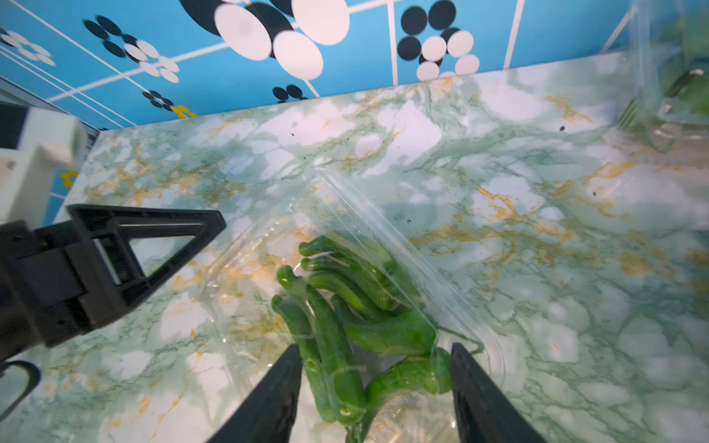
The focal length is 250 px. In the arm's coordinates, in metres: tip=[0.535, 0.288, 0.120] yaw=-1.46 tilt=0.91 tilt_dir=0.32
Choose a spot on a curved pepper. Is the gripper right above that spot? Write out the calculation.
Curved pepper: at (370, 334)
Spot straight below the gripper: (394, 349)
Offset right in the picture ≈ -0.014 m
Offset up in the picture ≈ 0.008 m
Picture right, in the arm's axes = (cos(yaw), sin(yaw)) = (cos(-1.46), sin(-1.46)) = (0.111, -0.994)
Picture up, in the arm's axes = (-sin(yaw), cos(yaw)) = (0.994, 0.111)
Move = offset right · picture right + offset up · picture up = -0.014 · (0.111, -0.994) + 0.008 · (0.994, 0.111) = (0.006, 0.015) m
New position = tip + move = (0.535, 0.288) + (0.006, 0.015) = (0.541, 0.303) m
Length of the move = √(0.006² + 0.015²) = 0.016 m
Lined up (within 0.02 m)? 0.016 < 0.02, so yes
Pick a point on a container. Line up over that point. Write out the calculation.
Container: at (321, 206)
Spot straight below the gripper: (394, 349)
Offset right in the picture ≈ -0.077 m
Offset up in the picture ≈ 0.116 m
Picture right, in the arm's axes = (cos(yaw), sin(yaw)) = (cos(-1.46), sin(-1.46)) = (0.111, -0.994)
Picture up, in the arm's axes = (-sin(yaw), cos(yaw)) = (0.994, 0.111)
Move = offset right · picture right + offset up · picture up = -0.077 · (0.111, -0.994) + 0.116 · (0.994, 0.111) = (0.107, 0.089) m
New position = tip + move = (0.535, 0.288) + (0.107, 0.089) = (0.642, 0.377) m
Length of the move = √(0.107² + 0.089²) = 0.139 m
Already lined up (within 0.02 m)? 0.139 ≥ 0.02, so no
